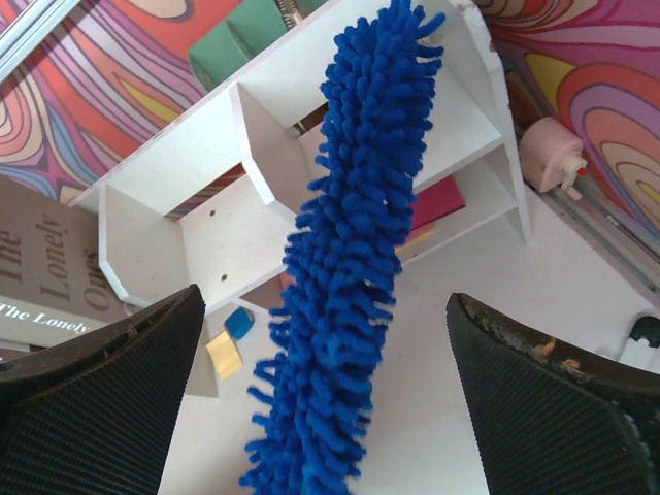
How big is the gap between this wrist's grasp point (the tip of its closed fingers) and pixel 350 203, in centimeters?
10.5

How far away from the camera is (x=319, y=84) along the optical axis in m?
0.417

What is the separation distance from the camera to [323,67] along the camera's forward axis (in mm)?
403

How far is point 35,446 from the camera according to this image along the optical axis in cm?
6.6

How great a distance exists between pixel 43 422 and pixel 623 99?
499 mm

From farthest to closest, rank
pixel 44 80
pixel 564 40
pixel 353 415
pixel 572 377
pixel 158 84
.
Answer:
1. pixel 158 84
2. pixel 44 80
3. pixel 564 40
4. pixel 353 415
5. pixel 572 377

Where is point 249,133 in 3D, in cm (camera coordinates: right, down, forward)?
(-6.9, -10.3, 35.3)

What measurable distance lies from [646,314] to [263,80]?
493mm

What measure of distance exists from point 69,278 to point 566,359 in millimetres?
386

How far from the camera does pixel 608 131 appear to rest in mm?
452

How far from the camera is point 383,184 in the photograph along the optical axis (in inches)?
9.78

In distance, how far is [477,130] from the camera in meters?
0.373

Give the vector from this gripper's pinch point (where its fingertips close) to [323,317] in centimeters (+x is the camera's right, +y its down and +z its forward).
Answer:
(-0.2, 2.1, 9.2)

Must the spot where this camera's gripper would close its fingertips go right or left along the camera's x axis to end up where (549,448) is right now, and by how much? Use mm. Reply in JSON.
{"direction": "right", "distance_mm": 47}

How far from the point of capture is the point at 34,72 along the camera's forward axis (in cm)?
60.2

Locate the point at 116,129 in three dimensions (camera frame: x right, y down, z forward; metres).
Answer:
(-0.377, -0.217, 0.718)

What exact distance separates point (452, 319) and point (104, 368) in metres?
0.112

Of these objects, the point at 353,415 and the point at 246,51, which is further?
the point at 246,51

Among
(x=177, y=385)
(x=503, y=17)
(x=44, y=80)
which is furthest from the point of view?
(x=44, y=80)

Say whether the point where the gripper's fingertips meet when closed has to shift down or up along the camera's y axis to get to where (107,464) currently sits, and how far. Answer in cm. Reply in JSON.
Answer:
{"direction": "down", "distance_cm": 2.8}

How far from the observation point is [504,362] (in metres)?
0.104

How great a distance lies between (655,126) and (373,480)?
20.23 inches

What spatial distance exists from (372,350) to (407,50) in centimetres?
18.6

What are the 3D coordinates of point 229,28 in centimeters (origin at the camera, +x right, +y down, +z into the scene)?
(-15.7, -35.2, 63.8)

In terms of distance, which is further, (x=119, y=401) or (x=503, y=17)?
(x=503, y=17)

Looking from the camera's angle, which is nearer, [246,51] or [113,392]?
[113,392]

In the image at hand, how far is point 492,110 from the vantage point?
345mm
